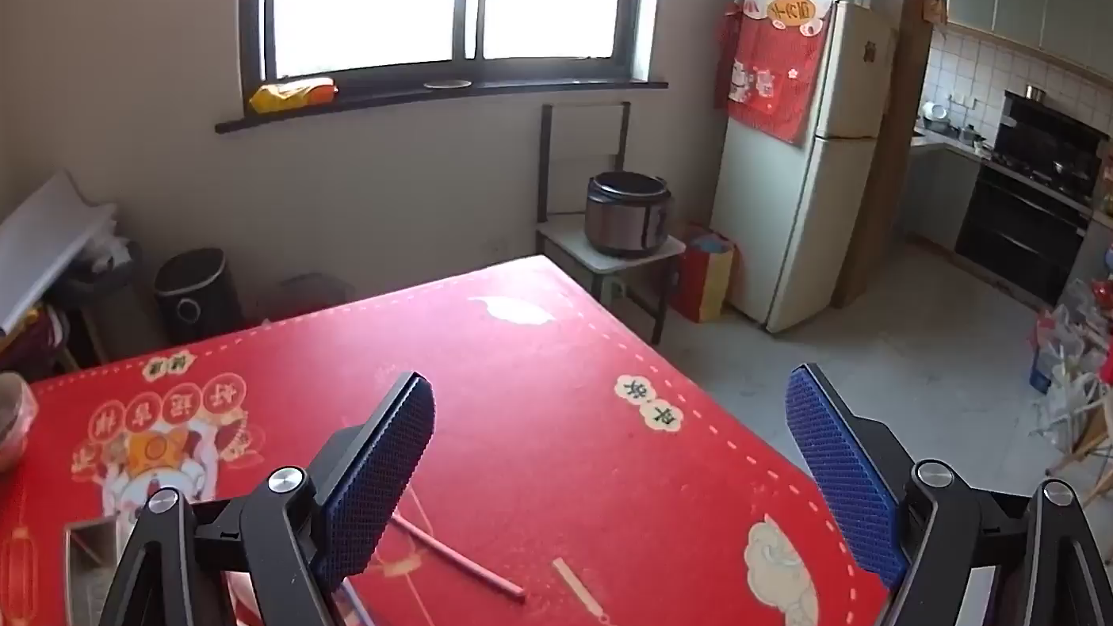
- Test: the rice cooker near (626, 215) width greater than 1 ft?
- no
- how far away is the rice cooker near (626, 215) from the camera in this shot
Use a full sentence.
- The rice cooker near (626, 215) appears at a camera distance of 4.8 ft.
- Tell me the distance between the camera and the fridge near (812, 168). Use a full sentence.
- The fridge near (812, 168) has a depth from the camera of 5.4 ft.
